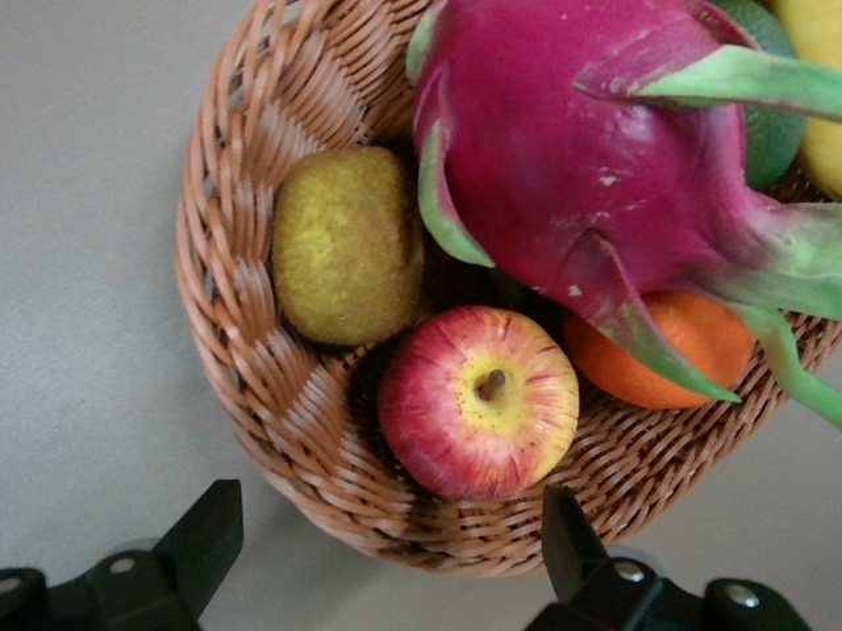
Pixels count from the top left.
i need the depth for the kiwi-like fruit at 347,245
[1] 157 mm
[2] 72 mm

1

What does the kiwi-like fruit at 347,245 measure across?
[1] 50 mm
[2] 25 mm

1

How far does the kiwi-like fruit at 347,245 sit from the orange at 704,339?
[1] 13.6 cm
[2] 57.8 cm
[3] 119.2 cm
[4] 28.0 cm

1

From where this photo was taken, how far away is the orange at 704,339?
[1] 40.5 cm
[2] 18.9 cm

2

